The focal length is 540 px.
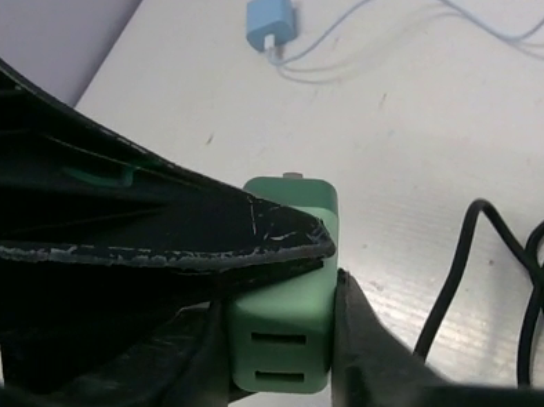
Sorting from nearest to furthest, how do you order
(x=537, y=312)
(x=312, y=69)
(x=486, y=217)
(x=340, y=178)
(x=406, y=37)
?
1. (x=537, y=312)
2. (x=486, y=217)
3. (x=340, y=178)
4. (x=406, y=37)
5. (x=312, y=69)

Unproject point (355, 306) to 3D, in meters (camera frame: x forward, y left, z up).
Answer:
(0.116, -0.018, -0.022)

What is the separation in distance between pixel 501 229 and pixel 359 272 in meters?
0.104

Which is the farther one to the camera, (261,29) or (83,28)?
(83,28)

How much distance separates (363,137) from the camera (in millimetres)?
427

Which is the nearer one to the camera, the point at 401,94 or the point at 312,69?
the point at 401,94

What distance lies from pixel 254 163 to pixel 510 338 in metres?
0.249

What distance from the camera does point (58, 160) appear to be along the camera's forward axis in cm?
13.1

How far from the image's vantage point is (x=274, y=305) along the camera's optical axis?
0.118 m

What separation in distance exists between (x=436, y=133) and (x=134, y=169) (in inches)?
12.16

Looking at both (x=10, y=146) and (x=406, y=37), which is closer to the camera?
(x=10, y=146)

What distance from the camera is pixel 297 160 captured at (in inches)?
17.66

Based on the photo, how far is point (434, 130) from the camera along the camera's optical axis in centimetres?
39.9

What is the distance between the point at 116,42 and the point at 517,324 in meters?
0.543

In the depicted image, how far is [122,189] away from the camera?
12.4 centimetres

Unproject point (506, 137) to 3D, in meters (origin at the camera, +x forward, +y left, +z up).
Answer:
(0.370, -0.163, 0.046)

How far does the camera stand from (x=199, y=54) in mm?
571

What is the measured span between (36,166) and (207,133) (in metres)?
0.390

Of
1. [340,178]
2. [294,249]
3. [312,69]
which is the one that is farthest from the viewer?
[312,69]

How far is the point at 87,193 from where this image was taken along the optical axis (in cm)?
11.5

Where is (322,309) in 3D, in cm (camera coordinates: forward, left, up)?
(11.9, -1.1, -2.3)

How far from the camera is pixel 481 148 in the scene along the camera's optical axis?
14.76 inches

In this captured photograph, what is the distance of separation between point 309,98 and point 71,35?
0.318 m
